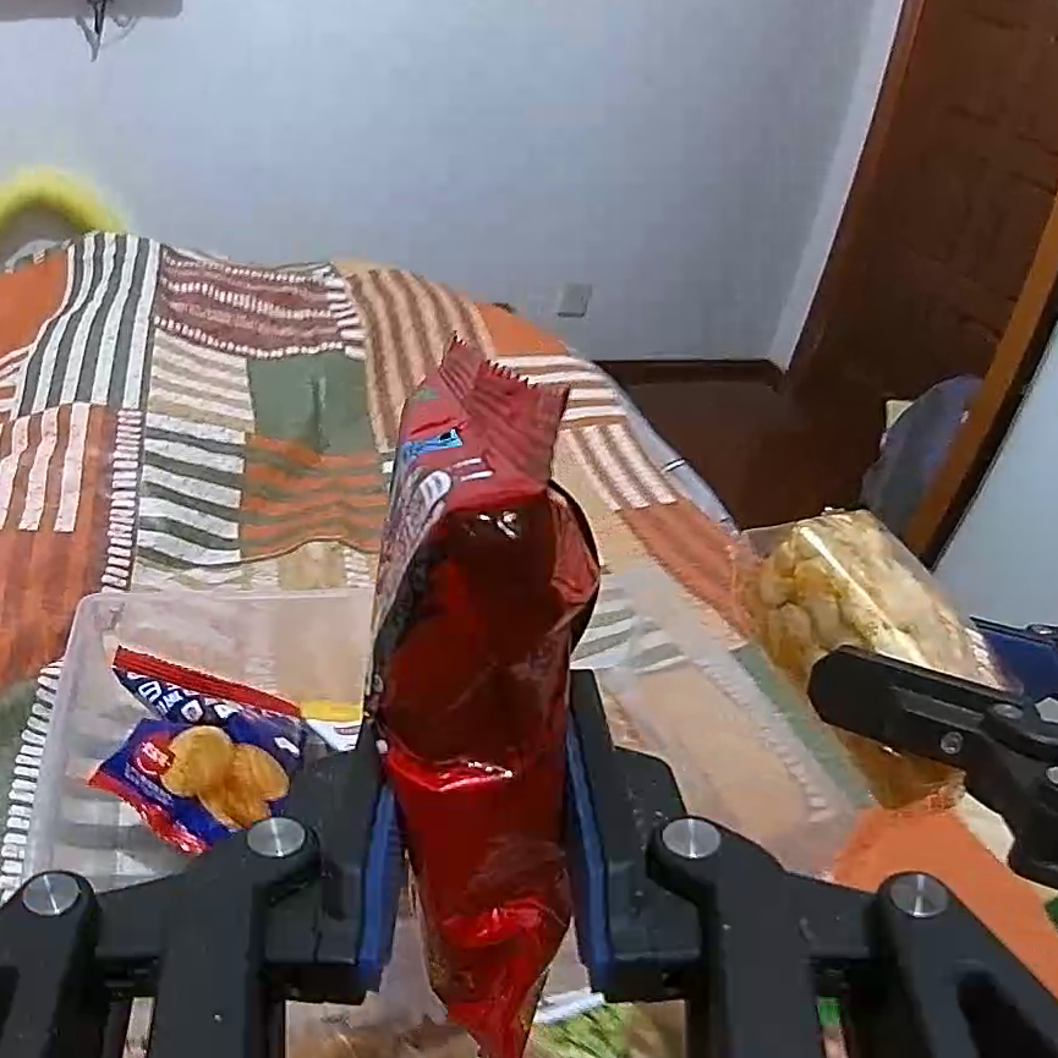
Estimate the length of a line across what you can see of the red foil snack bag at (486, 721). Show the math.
Real span ≈ 2.6 cm
Endpoints: (366, 711), (565, 728)
Apparent span = √((565 − 366)² + (728 − 711)²) = 200 px
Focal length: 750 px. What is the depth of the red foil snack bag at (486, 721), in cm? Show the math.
Distance = focal length × real span / apparent span = 750 × 2.6 / 200 = 9.8 cm
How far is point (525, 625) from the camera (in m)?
0.086
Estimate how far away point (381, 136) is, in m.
1.402
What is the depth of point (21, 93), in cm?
101.0
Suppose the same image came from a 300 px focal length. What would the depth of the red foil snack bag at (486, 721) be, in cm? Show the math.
Distance = focal length × real span / apparent span = 300 × 2.6 / 200 = 3.9 cm
